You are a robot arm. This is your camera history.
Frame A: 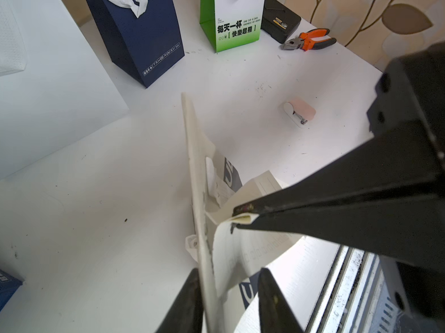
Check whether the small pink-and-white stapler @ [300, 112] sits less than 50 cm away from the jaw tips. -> Yes.
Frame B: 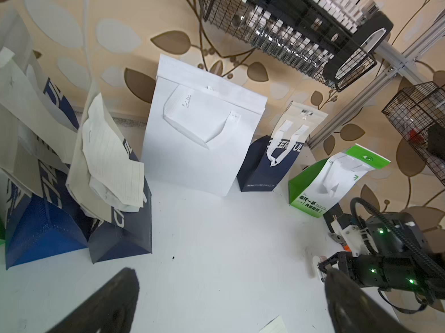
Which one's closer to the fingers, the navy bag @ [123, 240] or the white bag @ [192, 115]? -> navy bag
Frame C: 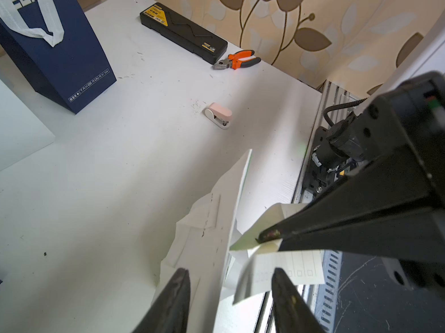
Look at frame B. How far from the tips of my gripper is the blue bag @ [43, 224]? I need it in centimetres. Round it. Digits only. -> 31
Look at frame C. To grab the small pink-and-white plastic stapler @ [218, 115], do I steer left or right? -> left
